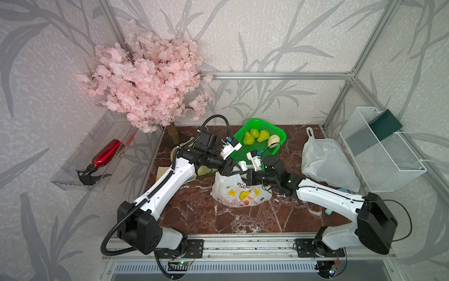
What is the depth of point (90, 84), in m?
0.649
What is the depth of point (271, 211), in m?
0.858
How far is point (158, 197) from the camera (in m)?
0.443
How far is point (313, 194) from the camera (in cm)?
53.3
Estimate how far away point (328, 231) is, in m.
0.637
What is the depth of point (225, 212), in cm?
85.4
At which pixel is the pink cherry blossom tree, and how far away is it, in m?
(153, 82), 0.732 m
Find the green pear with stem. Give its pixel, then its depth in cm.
(248, 140), 107.1 cm
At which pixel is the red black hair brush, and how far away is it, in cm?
(86, 176), 59.6 cm
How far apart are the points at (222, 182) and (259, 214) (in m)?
0.270
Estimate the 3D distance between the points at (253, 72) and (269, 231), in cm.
82.5
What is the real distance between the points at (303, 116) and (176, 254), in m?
1.093
